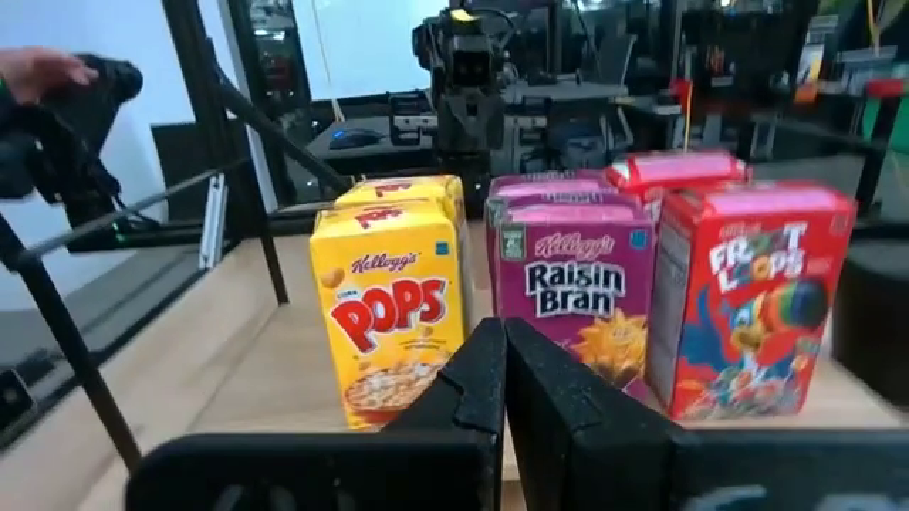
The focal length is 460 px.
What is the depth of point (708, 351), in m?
0.235
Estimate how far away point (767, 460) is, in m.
0.034
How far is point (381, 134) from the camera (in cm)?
111.4
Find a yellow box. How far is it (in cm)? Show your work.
Position in the image: (384, 246)
Edge pixels: (326, 322), (462, 302)
Size in the image = √((462 − 326)² + (322 − 302)²) = 137 px
Real size ≈ 7.3 cm
Depth = focal length × real size / size in the image = 460 × 7.3 / 137 = 24.5 cm
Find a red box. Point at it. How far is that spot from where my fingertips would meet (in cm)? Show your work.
Where the fingertips would meet: at (508, 336), depth ≈ 10.9 cm
Red box: at (753, 242), depth ≈ 21.3 cm
Ahead = object depth − fingertip depth = 21.3 − 10.9 = 10.4 cm
Right of the fingertips ≈ 12.4 cm
Down from the fingertips ≈ -2.6 cm
Total distance = √(ahead² + right² + down²) = √(10.4² + 12.4² + (-2.6)²) = 16.4 cm
